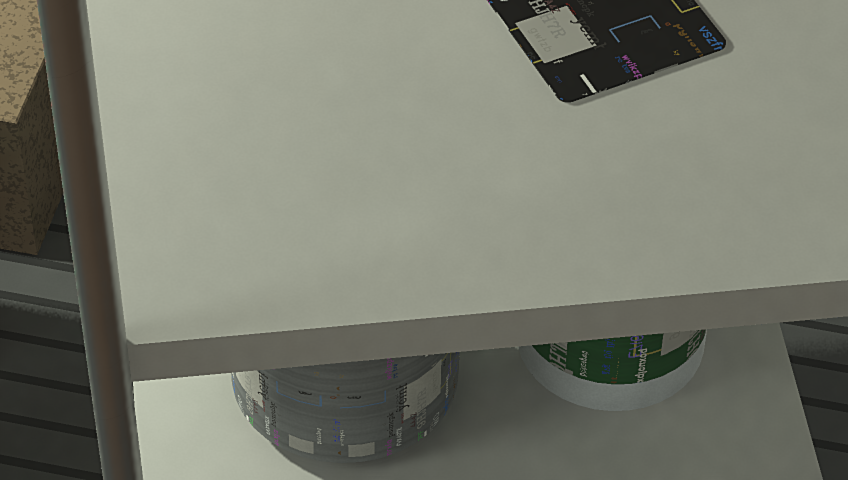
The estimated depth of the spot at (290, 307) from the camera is 676 mm.
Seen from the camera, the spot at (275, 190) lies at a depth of 703 mm.
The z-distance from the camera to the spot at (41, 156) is 1196 mm.
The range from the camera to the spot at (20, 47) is 1180 mm.
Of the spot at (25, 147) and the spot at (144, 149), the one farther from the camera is the spot at (25, 147).
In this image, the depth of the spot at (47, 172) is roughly 1210 mm.
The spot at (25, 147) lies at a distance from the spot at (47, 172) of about 43 mm.
